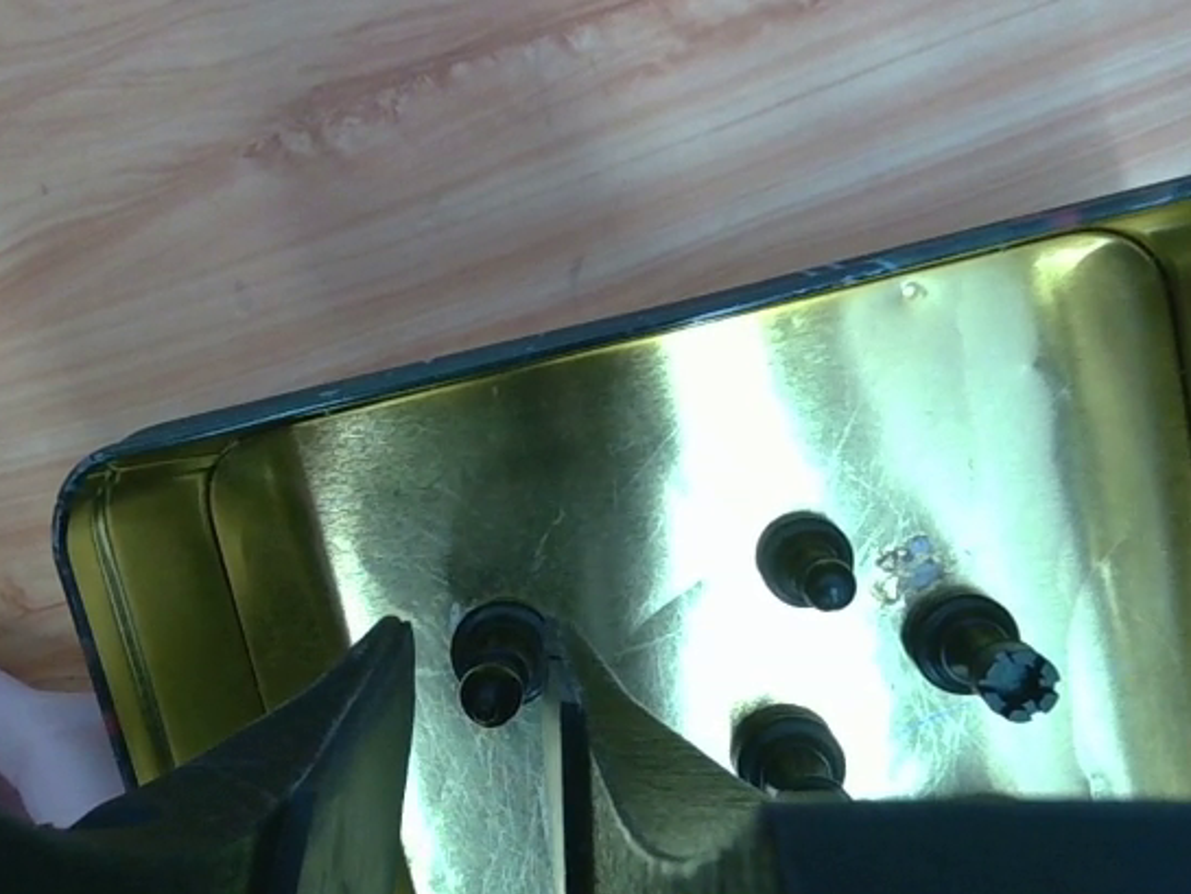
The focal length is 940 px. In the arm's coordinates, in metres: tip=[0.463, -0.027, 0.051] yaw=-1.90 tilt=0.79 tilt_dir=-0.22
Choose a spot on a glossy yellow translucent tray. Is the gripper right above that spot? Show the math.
Glossy yellow translucent tray: pixel (1091, 403)
Where the gripper would land: (492, 620)
Error right in the picture ≈ 0.101 m
Error up in the picture ≈ 0.039 m
Picture right, in the arm's axes = (cos(yaw), sin(yaw)) = (cos(-1.90), sin(-1.90)) = (-0.323, -0.946)
Picture up, in the arm's axes = (-sin(yaw), cos(yaw)) = (0.946, -0.323)
Move = error right * picture right + error up * picture up = 0.101 * (-0.323, -0.946) + 0.039 * (0.946, -0.323) = (0.004, -0.108) m
New position = tip + move = (0.463, -0.027) + (0.004, -0.108) = (0.467, -0.135) m
Distance to move = sqrt(0.004^2 + (-0.108)^2) = 0.108 m
Lined up (within 0.02 m)? 0.108 >= 0.02, so no
